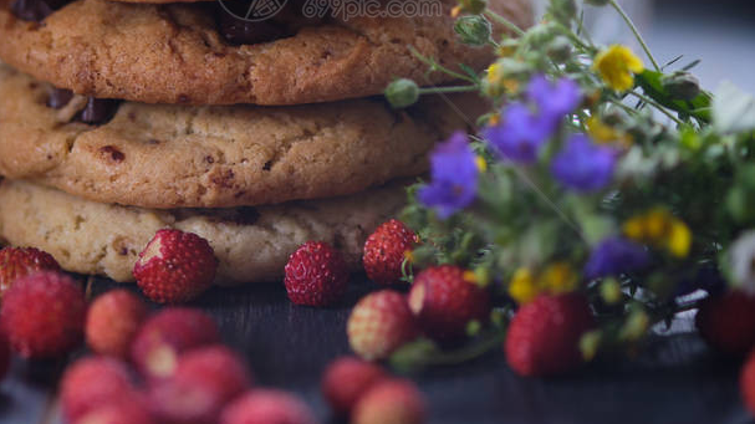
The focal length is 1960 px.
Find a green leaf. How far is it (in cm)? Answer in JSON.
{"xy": [668, 98], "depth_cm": 27.3}
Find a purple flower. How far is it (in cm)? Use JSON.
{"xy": [452, 177], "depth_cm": 25.2}
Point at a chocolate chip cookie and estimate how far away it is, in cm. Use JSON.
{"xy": [238, 45], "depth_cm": 28.5}
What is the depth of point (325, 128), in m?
0.288
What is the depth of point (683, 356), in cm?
26.3
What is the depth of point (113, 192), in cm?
28.4
